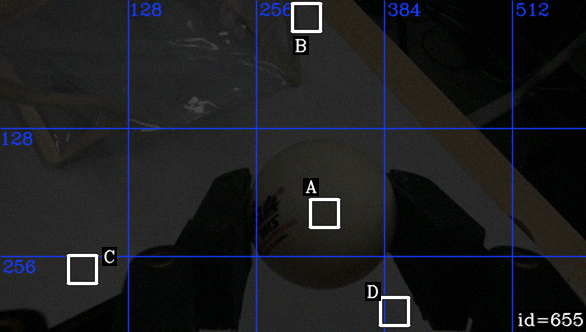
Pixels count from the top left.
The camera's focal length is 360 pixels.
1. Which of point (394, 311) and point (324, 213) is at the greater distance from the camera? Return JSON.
{"value": "point (394, 311)"}
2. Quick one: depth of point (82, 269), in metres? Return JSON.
{"value_m": 0.250}
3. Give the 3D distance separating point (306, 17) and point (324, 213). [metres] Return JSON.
{"value_m": 0.431}
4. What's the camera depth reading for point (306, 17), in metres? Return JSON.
{"value_m": 0.460}
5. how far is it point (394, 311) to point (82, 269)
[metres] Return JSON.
{"value_m": 0.240}
